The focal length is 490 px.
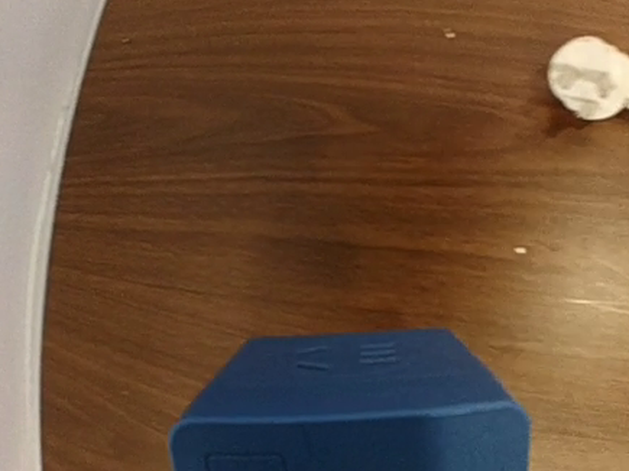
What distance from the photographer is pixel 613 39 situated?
19.3 cm

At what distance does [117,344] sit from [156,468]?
0.247 feet

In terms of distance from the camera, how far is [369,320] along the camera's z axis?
0.718ft

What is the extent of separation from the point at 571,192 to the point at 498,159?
3.7 cm

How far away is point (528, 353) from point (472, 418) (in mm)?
147

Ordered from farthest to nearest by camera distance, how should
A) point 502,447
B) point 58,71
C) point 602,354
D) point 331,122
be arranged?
point 58,71, point 331,122, point 602,354, point 502,447

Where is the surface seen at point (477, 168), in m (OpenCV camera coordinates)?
(0.073, -0.031, 0.210)

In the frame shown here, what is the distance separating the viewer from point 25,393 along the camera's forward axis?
28.7 cm

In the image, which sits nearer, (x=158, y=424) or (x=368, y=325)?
(x=368, y=325)

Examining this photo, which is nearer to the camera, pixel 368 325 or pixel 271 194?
pixel 368 325

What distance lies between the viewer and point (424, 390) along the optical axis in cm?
7.6

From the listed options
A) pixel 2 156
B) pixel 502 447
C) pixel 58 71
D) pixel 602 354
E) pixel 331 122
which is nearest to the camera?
pixel 502 447

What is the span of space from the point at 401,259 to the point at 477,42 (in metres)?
0.112

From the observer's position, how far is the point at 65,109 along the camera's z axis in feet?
0.994

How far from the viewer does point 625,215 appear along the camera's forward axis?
0.611ft

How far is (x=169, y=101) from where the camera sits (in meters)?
0.267

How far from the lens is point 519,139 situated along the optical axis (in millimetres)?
205

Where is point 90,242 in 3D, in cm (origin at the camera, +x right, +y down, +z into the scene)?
(-13.7, 0.3, 27.6)

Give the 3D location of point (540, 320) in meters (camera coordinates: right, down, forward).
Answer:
(0.098, 0.037, 0.194)

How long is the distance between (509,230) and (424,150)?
5.3 cm

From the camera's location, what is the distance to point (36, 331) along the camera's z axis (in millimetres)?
287

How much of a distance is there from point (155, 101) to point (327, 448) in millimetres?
250

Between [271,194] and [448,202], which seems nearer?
[448,202]
